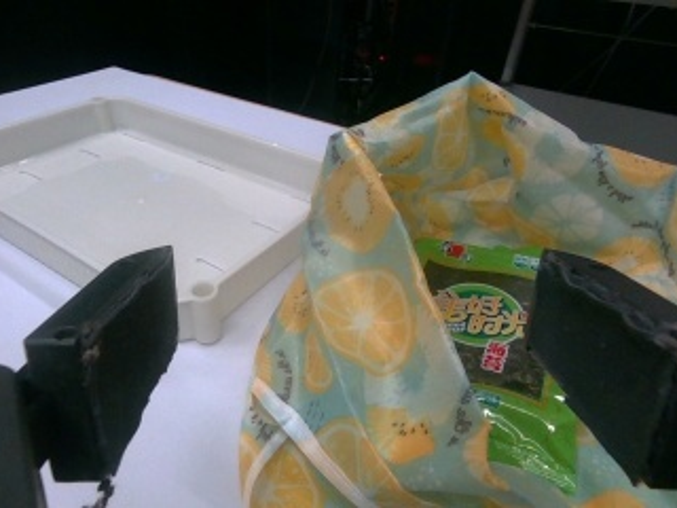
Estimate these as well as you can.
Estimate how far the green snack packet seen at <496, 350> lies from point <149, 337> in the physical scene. 21.3 centimetres
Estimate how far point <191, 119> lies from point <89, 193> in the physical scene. 12.5 centimetres
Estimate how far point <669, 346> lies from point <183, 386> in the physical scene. 23.0 centimetres
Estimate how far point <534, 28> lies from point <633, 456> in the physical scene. 191.2 centimetres
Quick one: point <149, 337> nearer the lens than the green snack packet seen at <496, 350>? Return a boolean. true
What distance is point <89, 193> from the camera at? 39.4 centimetres
